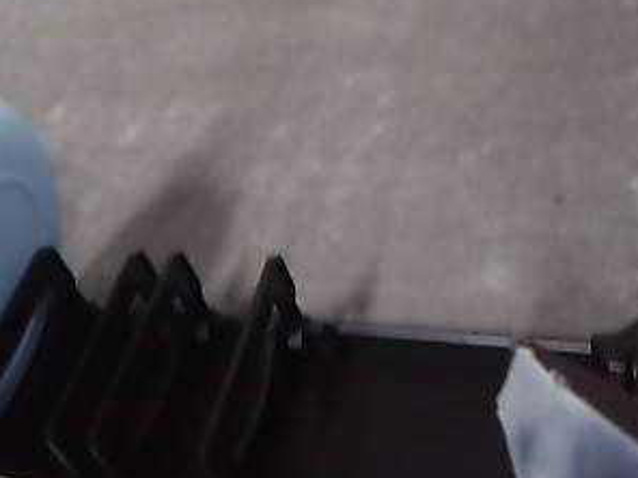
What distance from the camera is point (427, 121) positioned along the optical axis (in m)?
0.590

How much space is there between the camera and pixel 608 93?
56.1 centimetres

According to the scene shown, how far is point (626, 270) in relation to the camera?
0.483 metres

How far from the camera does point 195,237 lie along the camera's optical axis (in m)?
0.586

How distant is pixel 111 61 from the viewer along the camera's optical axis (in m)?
0.739

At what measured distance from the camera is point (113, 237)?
0.608 meters

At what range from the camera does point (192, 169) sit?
627mm

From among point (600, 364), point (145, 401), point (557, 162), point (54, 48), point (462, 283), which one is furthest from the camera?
point (54, 48)

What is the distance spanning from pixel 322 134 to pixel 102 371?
0.234 metres

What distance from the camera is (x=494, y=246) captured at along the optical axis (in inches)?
20.30

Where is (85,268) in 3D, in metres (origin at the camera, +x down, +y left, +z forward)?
(0.019, 0.146, 0.597)

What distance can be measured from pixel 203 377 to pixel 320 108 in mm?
218

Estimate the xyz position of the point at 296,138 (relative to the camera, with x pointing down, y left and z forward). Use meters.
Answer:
(-0.064, 0.014, 0.616)

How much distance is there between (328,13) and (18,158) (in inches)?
12.01

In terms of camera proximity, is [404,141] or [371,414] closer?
[371,414]

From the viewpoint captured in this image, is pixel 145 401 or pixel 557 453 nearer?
pixel 557 453

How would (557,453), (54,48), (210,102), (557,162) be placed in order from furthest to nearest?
(54,48)
(210,102)
(557,162)
(557,453)

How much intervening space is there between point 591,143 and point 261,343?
22.4 centimetres

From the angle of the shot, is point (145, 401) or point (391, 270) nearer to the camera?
point (145, 401)

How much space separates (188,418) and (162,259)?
13.7 centimetres

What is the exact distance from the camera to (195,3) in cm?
75.7

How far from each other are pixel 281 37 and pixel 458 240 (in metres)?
0.243

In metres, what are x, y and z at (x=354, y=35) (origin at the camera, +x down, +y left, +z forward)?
(-0.141, -0.025, 0.669)
